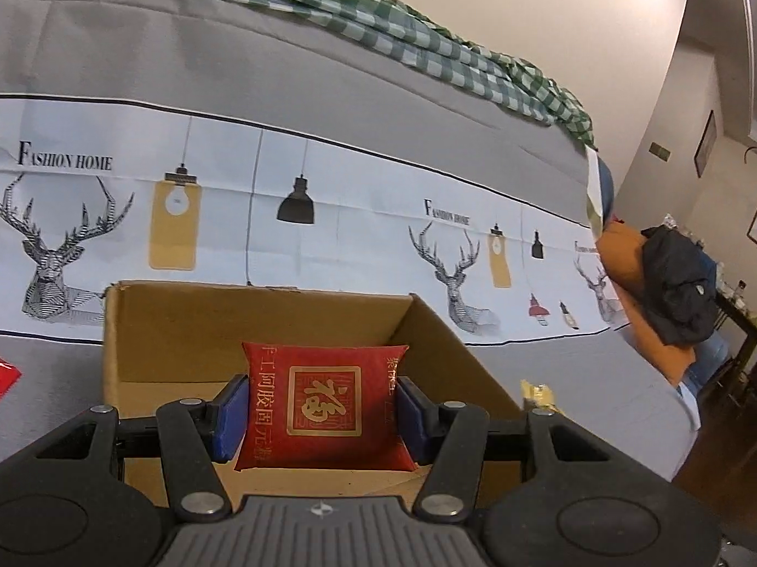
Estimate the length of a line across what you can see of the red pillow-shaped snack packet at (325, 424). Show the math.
True span ≈ 4.4 cm
Opposite edges: (325, 468), (326, 348)
Apparent span = √((326 − 325)² + (468 − 348)²) = 120 px
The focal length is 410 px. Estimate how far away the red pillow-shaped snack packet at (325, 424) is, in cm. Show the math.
Depth = focal length × true span / apparent span = 410 × 4.4 / 120 = 15.0 cm
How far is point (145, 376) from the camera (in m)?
0.314
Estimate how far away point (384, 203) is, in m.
0.640
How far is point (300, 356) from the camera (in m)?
0.149
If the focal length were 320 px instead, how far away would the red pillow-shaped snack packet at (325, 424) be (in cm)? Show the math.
Depth = focal length × true span / apparent span = 320 × 4.4 / 120 = 11.7 cm
